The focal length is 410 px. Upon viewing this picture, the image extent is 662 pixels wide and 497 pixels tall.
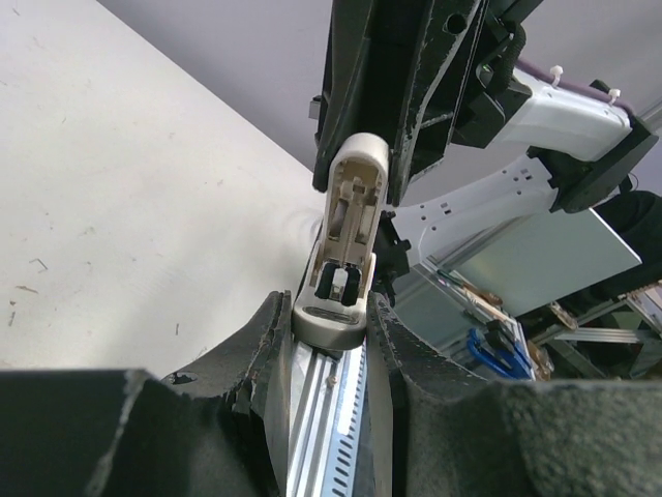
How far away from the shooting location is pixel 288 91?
0.728 m

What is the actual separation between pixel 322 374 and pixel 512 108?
35.4cm

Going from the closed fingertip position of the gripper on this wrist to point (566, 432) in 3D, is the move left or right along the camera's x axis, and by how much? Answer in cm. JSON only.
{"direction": "right", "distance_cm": 1.8}

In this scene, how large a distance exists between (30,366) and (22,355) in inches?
0.40

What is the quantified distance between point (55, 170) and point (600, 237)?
2.970ft

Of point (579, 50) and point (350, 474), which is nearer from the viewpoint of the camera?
point (350, 474)

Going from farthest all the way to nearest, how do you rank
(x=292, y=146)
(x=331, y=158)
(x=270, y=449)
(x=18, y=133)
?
1. (x=292, y=146)
2. (x=18, y=133)
3. (x=331, y=158)
4. (x=270, y=449)

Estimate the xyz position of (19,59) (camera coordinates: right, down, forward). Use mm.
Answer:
(-370, -229, 476)

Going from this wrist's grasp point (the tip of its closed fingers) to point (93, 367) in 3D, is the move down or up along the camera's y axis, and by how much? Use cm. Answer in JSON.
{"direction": "down", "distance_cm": 7.7}

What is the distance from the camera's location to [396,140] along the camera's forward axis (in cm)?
14.9

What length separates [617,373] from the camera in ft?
9.302

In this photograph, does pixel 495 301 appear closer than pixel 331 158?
No

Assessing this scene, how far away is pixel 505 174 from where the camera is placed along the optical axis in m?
0.482

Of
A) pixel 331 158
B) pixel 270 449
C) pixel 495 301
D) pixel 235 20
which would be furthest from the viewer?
pixel 495 301

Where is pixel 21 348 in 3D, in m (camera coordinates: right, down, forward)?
(-0.240, 0.074, 0.310)

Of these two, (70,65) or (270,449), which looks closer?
(270,449)

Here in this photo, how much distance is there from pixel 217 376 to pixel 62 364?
32.1 centimetres

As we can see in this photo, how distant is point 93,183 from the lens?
0.441 m

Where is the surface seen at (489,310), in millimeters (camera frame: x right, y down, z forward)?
(350, 127, 895)

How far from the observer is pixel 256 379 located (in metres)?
0.073

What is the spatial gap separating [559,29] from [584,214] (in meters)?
0.340

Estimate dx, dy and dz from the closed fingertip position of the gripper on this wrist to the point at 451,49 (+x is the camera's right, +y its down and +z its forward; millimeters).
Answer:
(48, -100, 13)

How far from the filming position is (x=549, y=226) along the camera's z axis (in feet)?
2.612

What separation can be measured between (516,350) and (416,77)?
2.411 ft

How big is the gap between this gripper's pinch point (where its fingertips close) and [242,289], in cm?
35.8

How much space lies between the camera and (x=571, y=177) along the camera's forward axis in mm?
454

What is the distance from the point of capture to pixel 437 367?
81 mm
